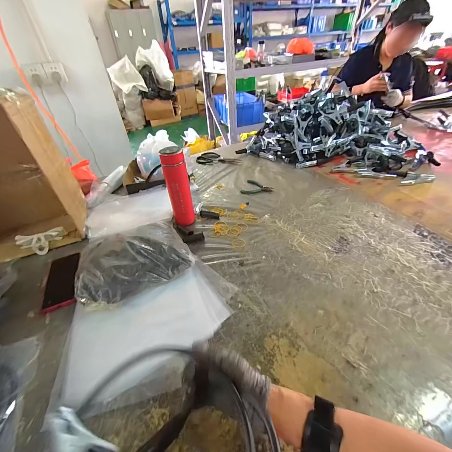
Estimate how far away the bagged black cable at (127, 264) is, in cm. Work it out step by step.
Edges: (74, 289), (190, 251)
Real size parallel to the image plane ≈ 30.3 cm
Apparent size = √((190 − 74)² + (289 − 251)²) = 122 px
Focal length ≈ 230 px
Distance = focal length × real size / apparent size = 230 × 30.3 / 122 = 57.1 cm
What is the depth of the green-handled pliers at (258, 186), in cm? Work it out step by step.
Edges: (240, 190), (273, 190)
Real size parallel to the image plane ≈ 12.4 cm
Apparent size = 273 − 240 = 33 px
Distance = focal length × real size / apparent size = 230 × 12.4 / 33 = 86.4 cm
